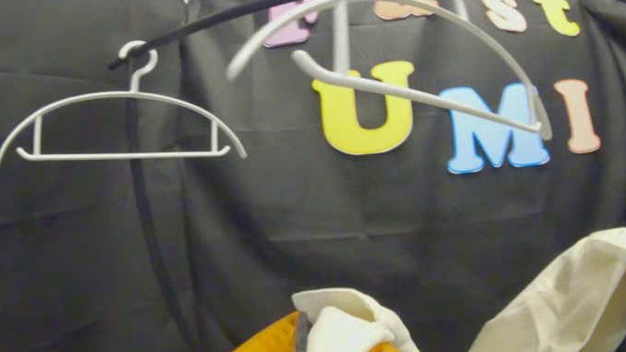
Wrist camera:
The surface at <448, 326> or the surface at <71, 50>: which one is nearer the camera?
surface at <71, 50>
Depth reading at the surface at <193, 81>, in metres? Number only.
1.059
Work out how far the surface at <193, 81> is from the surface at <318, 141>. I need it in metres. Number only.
0.594
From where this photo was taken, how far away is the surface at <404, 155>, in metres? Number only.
0.858
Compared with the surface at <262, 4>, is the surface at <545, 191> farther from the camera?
Yes
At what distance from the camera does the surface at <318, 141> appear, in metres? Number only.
0.931
